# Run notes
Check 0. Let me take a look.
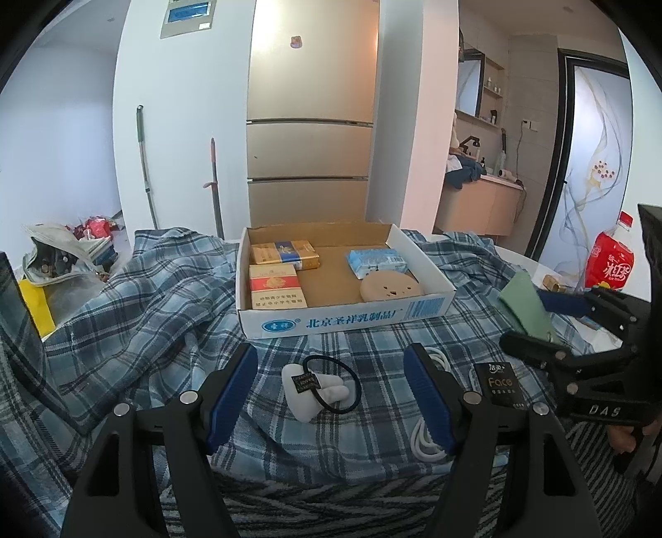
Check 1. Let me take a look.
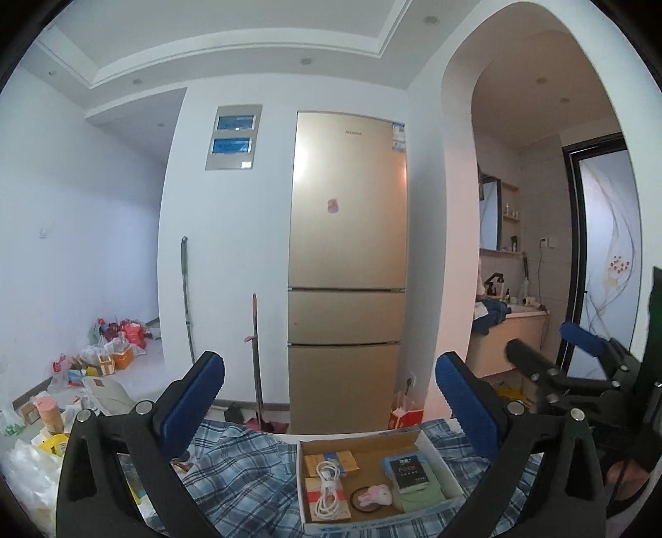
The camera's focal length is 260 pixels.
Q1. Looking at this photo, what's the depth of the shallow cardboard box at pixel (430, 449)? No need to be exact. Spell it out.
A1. Thirty-six centimetres.

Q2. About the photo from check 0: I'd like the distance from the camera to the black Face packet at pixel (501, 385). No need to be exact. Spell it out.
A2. Seventeen centimetres.

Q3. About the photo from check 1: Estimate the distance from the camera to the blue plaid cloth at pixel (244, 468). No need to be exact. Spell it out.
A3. Thirty-one centimetres.

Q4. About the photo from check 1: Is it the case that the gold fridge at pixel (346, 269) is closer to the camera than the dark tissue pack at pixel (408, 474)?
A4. No.

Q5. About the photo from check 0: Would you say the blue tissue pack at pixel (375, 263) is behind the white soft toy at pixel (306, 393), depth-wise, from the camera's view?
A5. Yes.

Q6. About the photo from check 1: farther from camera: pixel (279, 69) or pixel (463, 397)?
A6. Pixel (279, 69).

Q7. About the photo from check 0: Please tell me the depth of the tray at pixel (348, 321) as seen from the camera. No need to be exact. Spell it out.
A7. Twenty-five centimetres.

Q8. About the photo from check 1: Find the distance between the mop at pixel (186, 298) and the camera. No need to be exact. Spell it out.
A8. One hundred forty-five centimetres.

